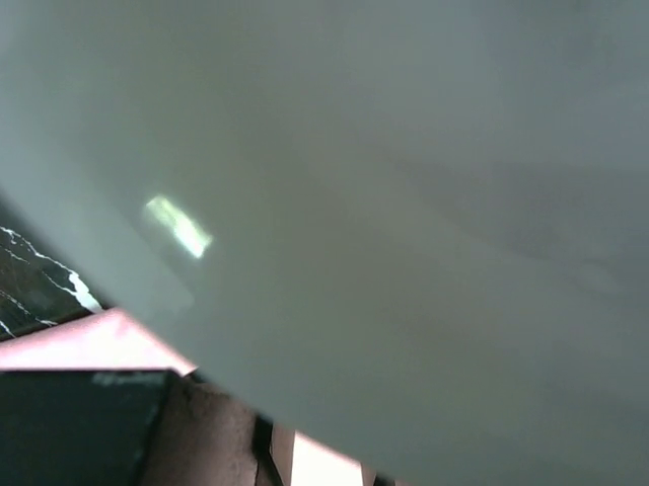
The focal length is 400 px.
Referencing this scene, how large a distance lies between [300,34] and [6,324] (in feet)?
0.715

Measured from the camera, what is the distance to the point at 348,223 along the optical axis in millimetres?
157

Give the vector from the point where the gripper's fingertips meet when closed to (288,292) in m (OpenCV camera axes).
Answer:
(-0.015, -0.001, 0.013)

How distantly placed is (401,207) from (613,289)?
89 mm

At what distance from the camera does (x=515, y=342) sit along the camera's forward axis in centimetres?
17.3

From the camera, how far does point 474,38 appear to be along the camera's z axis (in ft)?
0.368

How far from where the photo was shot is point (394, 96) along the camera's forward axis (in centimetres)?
12.4

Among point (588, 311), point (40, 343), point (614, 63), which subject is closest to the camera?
point (614, 63)

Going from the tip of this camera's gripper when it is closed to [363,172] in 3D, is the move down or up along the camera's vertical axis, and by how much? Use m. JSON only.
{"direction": "up", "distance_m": 0.047}

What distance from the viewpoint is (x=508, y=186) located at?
0.137m

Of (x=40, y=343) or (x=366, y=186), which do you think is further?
(x=40, y=343)

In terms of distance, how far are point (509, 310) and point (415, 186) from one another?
72 millimetres

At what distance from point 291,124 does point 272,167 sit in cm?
1.9

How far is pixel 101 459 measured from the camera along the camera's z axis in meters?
0.030

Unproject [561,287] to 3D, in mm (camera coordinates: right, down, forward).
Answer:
(95, 16, 161)

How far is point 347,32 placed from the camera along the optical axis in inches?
4.55

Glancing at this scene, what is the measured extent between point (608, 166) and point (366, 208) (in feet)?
0.265

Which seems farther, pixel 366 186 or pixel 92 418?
pixel 366 186

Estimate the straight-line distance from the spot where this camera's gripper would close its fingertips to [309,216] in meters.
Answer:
0.033

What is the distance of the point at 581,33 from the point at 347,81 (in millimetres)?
65

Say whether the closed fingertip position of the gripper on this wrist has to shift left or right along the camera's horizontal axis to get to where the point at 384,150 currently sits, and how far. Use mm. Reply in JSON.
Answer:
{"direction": "right", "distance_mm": 21}

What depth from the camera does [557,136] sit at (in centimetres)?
12.3

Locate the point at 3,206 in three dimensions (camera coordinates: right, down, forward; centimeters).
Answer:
(-13.4, -1.7, 16.2)

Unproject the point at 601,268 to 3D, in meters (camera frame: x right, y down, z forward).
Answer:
(0.105, 0.008, 0.150)

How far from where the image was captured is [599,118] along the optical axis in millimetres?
118

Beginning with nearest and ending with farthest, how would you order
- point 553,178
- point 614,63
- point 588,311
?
point 614,63, point 553,178, point 588,311

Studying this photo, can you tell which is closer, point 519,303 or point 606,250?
point 606,250
